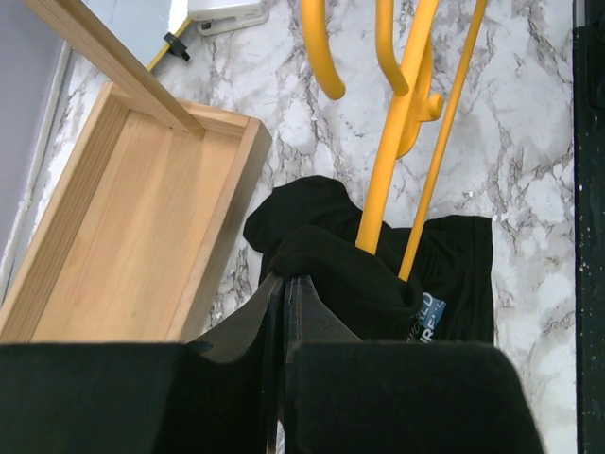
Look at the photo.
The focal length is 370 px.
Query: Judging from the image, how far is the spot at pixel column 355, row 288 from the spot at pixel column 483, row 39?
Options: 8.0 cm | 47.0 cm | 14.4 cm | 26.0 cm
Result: 47.0 cm
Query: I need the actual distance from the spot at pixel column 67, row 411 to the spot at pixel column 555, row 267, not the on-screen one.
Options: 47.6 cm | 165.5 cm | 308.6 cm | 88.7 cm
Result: 47.6 cm
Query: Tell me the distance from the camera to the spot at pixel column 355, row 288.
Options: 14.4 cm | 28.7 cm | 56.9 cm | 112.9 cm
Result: 14.4 cm
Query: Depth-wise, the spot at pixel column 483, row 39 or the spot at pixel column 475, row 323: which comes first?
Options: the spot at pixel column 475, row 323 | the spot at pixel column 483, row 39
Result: the spot at pixel column 475, row 323
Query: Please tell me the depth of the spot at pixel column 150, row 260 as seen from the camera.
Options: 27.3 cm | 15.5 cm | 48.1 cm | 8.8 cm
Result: 48.1 cm
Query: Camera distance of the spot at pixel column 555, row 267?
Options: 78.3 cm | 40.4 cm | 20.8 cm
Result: 40.4 cm
